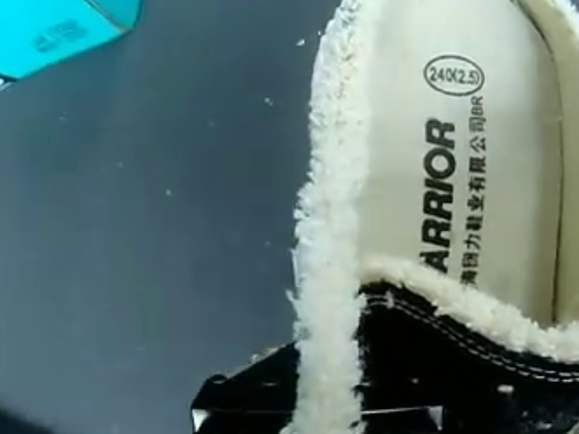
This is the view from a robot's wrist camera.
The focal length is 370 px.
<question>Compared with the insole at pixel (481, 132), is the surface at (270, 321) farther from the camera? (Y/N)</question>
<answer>Y.</answer>
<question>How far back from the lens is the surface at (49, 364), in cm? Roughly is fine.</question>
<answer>That's 22 cm.</answer>
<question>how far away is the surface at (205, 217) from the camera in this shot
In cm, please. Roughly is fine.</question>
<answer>I'd say 20 cm.</answer>
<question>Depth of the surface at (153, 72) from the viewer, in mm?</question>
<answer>The depth is 206 mm.</answer>
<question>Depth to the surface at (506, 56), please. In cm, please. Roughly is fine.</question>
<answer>Somewhere near 13 cm.</answer>
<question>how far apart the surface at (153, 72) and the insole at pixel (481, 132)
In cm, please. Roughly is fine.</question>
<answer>Best guess: 19 cm.</answer>
